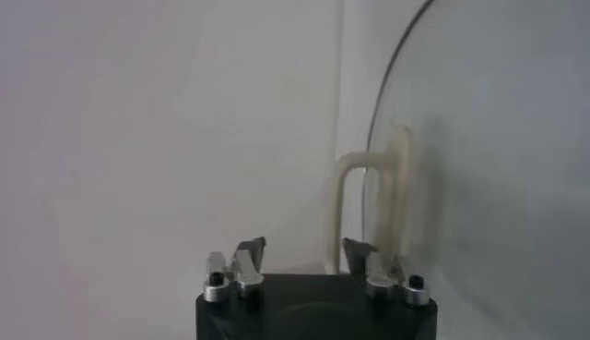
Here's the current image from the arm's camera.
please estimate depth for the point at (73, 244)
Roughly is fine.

22 inches

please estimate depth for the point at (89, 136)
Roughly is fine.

20 inches

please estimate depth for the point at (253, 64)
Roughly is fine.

20 inches

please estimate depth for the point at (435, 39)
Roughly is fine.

7 inches

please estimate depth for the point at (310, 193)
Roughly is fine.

22 inches

